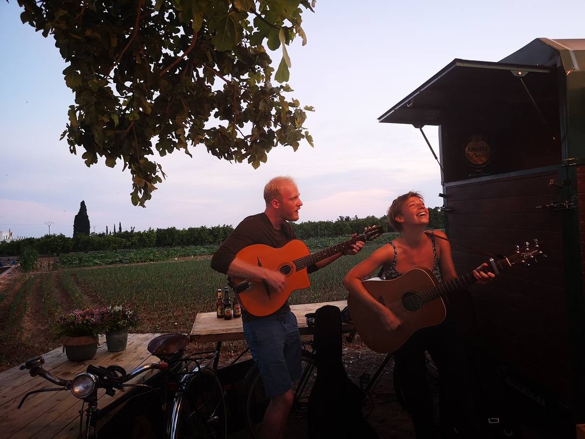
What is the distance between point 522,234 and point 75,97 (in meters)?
4.32

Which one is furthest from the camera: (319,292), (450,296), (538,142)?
(319,292)

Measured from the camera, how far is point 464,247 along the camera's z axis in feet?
16.6

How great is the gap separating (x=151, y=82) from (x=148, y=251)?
80.9ft

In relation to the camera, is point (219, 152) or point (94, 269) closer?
point (219, 152)

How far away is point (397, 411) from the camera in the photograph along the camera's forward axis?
4.63 m

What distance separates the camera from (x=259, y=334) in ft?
10.6

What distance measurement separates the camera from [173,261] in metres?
24.2

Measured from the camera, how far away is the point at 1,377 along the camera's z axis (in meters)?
3.99

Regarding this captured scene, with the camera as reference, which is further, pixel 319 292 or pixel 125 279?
pixel 125 279

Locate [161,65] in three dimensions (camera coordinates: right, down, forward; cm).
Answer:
(-159, -187, 480)

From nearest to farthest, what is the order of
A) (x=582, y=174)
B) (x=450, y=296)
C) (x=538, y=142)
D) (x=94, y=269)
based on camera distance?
(x=582, y=174) < (x=450, y=296) < (x=538, y=142) < (x=94, y=269)

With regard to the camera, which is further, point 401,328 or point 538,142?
point 538,142

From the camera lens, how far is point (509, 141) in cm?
528

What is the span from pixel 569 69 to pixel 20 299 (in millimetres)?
15436

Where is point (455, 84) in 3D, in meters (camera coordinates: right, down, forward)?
(1.82, -1.50, 4.41)

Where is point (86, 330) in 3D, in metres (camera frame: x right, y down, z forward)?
(-2.23, 1.20, 4.27)

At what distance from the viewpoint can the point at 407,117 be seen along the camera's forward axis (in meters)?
5.23

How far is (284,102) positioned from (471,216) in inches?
106

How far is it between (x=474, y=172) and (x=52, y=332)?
919cm

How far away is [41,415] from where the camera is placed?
3.12m

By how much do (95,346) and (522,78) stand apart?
17.0 ft

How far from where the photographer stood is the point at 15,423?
296cm
